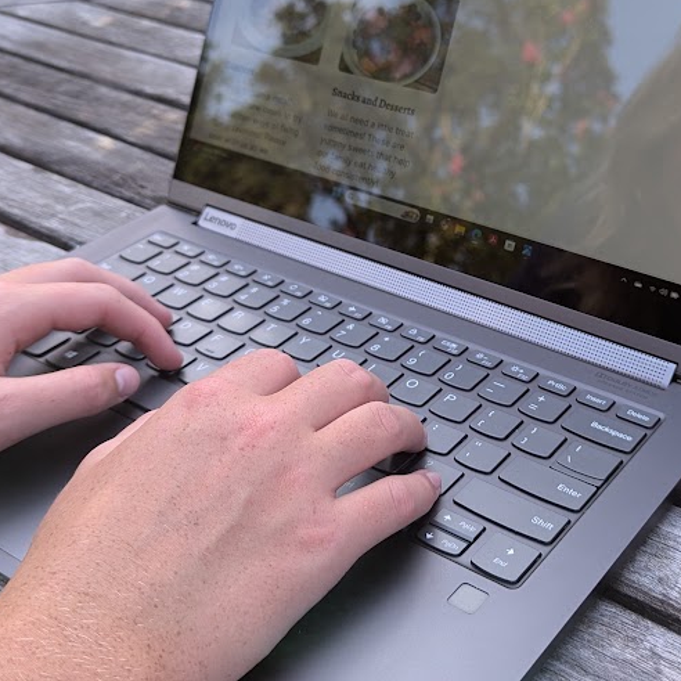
the laptop keyboard camera distance	56.6 centimeters
the shift key at x=511, y=511 depth	49.0 centimeters
camera depth of the laptop at x=478, y=223	61.7 centimeters
estimated depth of the spot at x=233, y=618	43.1 centimeters
the shift key at x=511, y=511 distance from the laptop keyboard at x=440, y=377	8.9 centimeters
Distance (the spot at x=522, y=306, the laptop at x=478, y=223)	4.4 centimeters
sensor-to-spot at x=522, y=306 distance	59.8 centimeters
